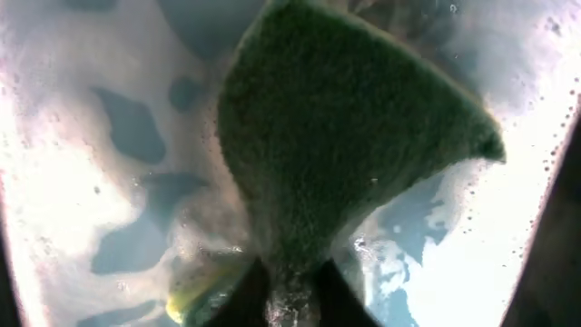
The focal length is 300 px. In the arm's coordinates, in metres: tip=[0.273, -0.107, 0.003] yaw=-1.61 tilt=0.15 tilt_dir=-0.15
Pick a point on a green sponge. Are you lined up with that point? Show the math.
Green sponge: pixel (348, 121)
Going straight down, the gripper lands at: (289, 268)
Error right in the picture: about 0.014 m
Error up in the picture: about 0.049 m
Picture right, in the arm's axes = (cos(yaw), sin(yaw)) = (cos(-1.61), sin(-1.61)) = (-0.039, -0.999)
Picture up, in the arm's axes = (-sin(yaw), cos(yaw)) = (0.999, -0.039)
Move = error right * picture right + error up * picture up = 0.014 * (-0.039, -0.999) + 0.049 * (0.999, -0.039) = (0.048, -0.016) m
New position = tip + move = (0.273, -0.107) + (0.048, -0.016) = (0.321, -0.123) m
Length of the move = sqrt(0.048^2 + (-0.016)^2) = 0.051 m
Lined up (within 0.02 m)? 0.051 >= 0.02, so no
